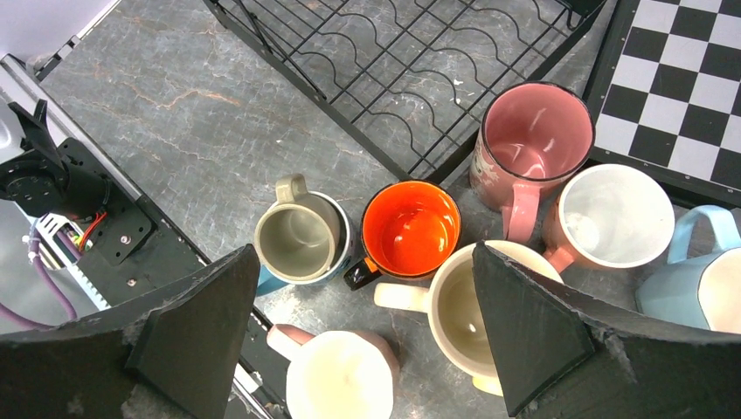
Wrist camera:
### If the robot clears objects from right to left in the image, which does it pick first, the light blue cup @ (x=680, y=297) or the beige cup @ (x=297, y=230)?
the light blue cup

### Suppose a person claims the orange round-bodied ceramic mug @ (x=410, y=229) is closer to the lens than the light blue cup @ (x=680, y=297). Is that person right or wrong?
wrong

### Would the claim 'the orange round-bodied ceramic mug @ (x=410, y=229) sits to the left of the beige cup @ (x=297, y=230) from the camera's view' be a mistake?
yes

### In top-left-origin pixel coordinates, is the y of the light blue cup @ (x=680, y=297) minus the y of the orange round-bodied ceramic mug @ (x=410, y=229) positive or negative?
positive

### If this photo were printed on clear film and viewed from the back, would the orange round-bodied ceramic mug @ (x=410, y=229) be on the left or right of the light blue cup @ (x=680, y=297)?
right

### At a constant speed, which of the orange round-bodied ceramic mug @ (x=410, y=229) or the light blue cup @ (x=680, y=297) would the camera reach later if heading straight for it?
the orange round-bodied ceramic mug

